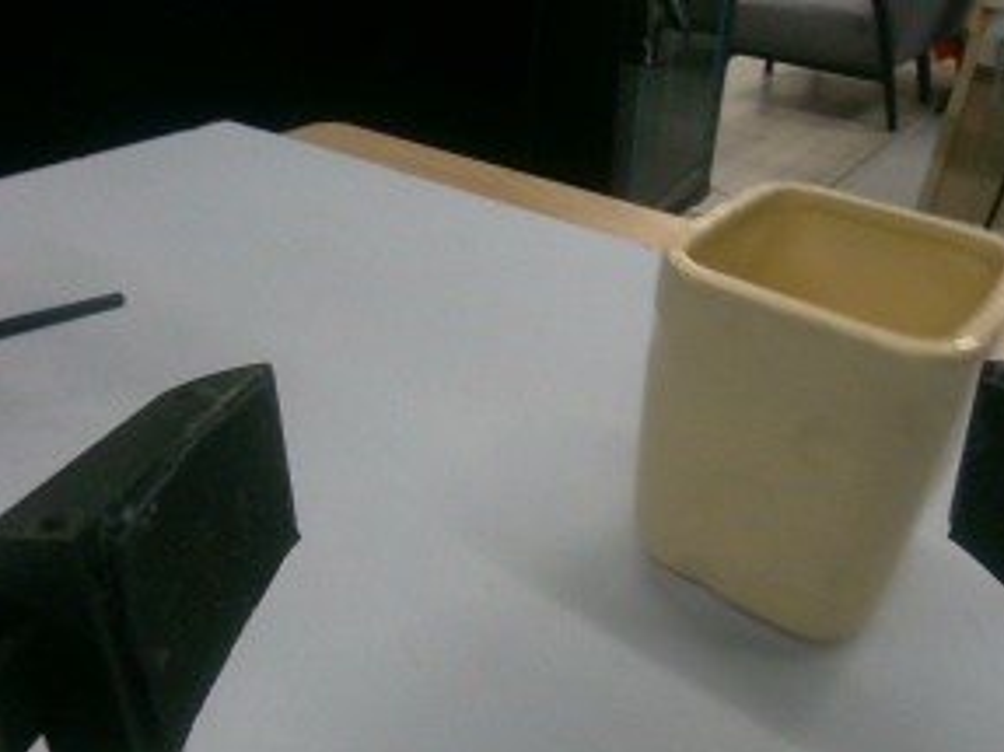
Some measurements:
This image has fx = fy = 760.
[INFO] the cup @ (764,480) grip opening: 7.8 cm.
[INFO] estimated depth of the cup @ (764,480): 20.5 cm.
